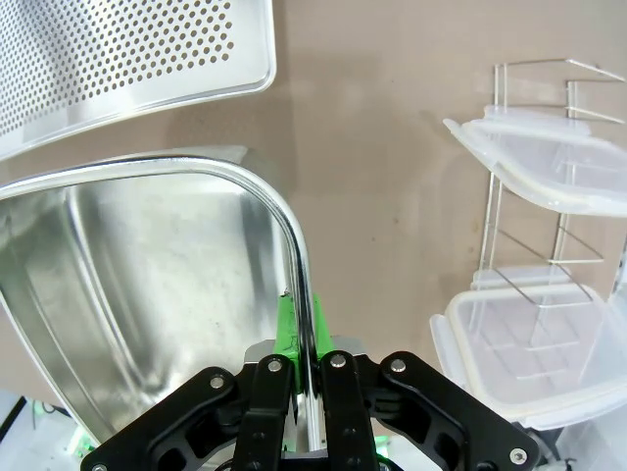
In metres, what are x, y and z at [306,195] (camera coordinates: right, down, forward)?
(-0.010, -0.040, 0.307)

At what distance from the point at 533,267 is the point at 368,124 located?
0.22m

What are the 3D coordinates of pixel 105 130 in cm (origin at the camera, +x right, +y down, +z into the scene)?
(-20.9, -10.9, 29.6)

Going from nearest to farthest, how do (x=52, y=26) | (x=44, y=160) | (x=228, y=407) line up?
(x=228, y=407)
(x=52, y=26)
(x=44, y=160)

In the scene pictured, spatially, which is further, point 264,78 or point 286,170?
point 286,170

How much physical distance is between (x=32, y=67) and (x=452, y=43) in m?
0.43

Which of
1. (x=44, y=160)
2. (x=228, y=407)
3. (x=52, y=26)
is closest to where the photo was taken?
(x=228, y=407)

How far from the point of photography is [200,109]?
28.7 cm

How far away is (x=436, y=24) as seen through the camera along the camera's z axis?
261mm

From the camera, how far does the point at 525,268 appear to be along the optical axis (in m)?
0.32

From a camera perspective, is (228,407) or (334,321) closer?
(228,407)

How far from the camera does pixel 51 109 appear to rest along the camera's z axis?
274mm

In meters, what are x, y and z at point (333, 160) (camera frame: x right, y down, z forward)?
(0.013, -0.069, 0.298)

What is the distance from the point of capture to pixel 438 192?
0.30 metres

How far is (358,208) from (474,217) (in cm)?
11.1

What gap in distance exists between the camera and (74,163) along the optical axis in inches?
11.99

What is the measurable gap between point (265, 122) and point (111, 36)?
0.578 feet

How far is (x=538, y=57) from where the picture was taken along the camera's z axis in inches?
10.39

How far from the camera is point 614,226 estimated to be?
309mm

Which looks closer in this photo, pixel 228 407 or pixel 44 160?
pixel 228 407

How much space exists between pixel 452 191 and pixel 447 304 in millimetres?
112

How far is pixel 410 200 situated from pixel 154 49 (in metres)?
0.27

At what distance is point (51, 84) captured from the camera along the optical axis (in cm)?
26.6
